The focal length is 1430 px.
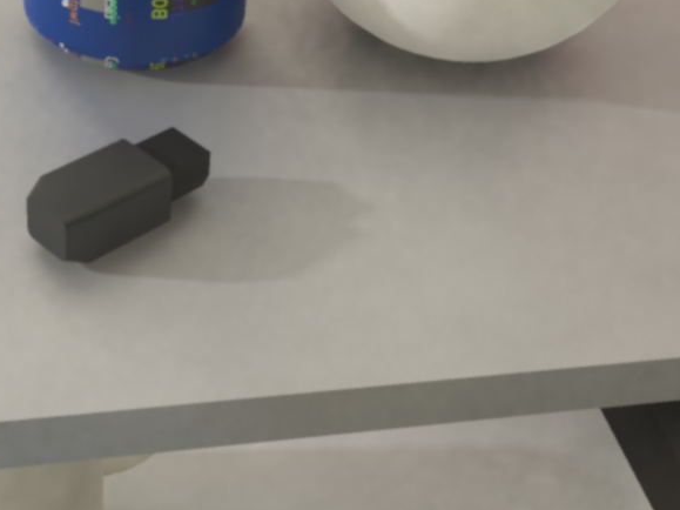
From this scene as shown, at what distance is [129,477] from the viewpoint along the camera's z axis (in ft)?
1.968

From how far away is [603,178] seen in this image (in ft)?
1.344

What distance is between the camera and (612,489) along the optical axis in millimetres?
625

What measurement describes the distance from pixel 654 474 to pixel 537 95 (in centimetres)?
27.5

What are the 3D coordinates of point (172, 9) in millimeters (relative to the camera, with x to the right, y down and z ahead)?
(-48, -71, 411)

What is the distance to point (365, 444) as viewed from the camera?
0.629 metres

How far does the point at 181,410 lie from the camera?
32.3cm

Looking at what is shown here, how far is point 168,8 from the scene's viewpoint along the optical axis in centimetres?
41.0

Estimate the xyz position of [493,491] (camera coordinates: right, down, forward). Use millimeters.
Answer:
(66, 102, 616)

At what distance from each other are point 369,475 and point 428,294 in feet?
0.882

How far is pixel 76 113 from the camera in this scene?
0.406 metres

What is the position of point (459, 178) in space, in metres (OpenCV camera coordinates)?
(0.034, -0.022, 0.402)

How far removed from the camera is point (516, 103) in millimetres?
436

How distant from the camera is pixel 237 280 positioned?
0.357 m
